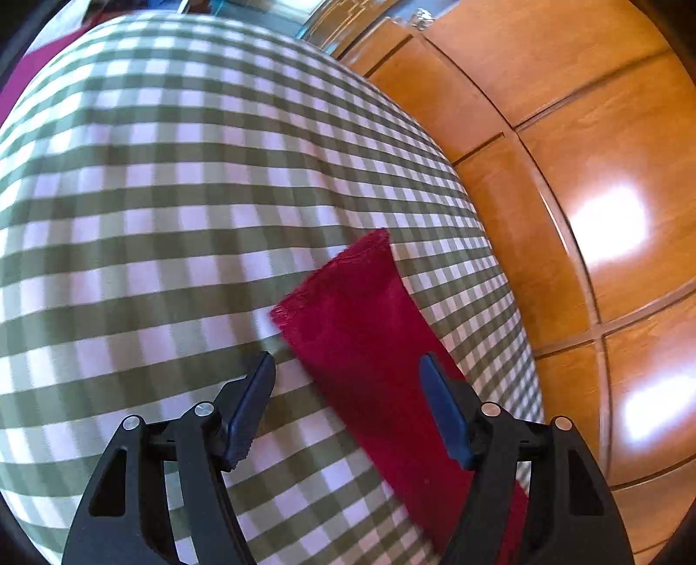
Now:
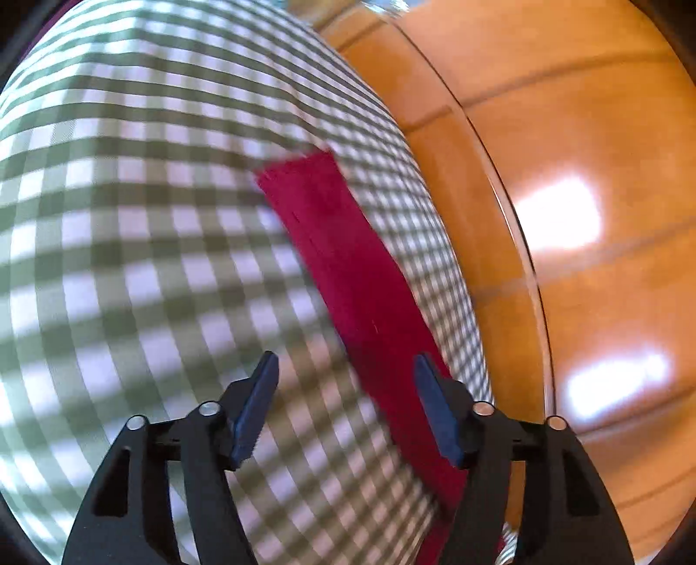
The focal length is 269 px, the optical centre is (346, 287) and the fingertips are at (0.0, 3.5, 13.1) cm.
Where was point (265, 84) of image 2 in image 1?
[273, 150]
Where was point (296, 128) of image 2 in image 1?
[322, 209]
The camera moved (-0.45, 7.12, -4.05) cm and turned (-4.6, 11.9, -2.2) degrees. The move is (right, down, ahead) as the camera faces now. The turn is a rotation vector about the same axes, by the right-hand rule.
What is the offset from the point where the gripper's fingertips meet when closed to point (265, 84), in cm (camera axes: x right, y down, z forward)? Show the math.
In image 1: (273, 150)
Lens distortion: too large to triangulate
Depth ≈ 17.7 cm
Right of the camera ≈ -7.1 cm
Down from the camera ≈ -17.7 cm
From the fingertips = (right, down, depth) - fingertips = (-7.1, -17.7, 17.7) - (0.0, 3.5, 13.1) = (-7.1, -21.2, 4.6) cm
Between the fingers? no
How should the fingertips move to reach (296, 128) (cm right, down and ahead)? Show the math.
In image 1: (322, 209)
Lens distortion: too large to triangulate
Depth ≈ 19.7 cm
Right of the camera ≈ -4.3 cm
Down from the camera ≈ -13.6 cm
From the fingertips = (right, down, depth) - fingertips = (-4.3, -13.6, 19.7) - (0.0, 3.5, 13.1) = (-4.3, -17.1, 6.6) cm
Between the fingers? no
